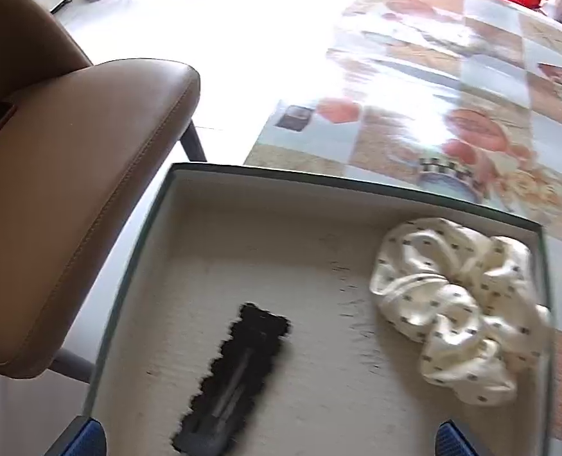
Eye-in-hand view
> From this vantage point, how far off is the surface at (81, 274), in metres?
0.394 m.
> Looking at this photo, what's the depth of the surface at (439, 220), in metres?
0.196 m.
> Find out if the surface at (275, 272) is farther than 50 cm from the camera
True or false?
False.
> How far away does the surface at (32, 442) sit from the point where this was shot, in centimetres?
67.0 cm.
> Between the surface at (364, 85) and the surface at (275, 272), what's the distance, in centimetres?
17.5 cm.
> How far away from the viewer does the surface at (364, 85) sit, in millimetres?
295 mm.
